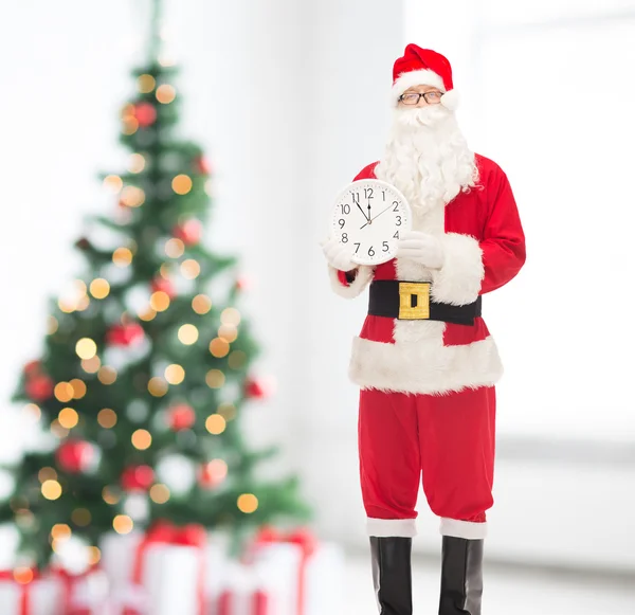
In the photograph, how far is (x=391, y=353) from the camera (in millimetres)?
1471

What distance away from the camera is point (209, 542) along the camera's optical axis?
8.25ft

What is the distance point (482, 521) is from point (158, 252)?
1317 mm

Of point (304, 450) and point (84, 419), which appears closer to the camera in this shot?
point (84, 419)

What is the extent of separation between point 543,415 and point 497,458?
0.24 m

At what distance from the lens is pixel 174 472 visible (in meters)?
3.19

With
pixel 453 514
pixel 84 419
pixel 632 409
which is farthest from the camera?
pixel 632 409

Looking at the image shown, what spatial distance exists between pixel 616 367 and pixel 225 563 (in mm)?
1629

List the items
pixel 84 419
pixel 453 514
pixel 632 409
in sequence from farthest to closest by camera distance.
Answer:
pixel 632 409 > pixel 84 419 > pixel 453 514

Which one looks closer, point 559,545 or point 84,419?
point 84,419

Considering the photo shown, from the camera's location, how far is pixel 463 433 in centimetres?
146

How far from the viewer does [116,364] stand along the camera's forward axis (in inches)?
95.8

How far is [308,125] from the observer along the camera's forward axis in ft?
12.1

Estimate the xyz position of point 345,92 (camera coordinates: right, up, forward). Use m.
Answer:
(0.12, 0.90, 3.54)

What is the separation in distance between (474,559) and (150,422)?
3.90ft

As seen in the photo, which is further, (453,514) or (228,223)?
(228,223)

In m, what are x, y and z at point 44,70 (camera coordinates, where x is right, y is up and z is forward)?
(-0.89, 0.78, 2.77)

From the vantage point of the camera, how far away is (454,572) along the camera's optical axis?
59.5 inches

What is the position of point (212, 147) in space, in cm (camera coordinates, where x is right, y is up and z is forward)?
(-42, 64, 341)

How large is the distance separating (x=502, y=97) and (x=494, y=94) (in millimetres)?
33

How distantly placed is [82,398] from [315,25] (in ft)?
6.72

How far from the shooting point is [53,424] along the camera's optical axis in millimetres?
2375

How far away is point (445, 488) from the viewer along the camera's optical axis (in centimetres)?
148
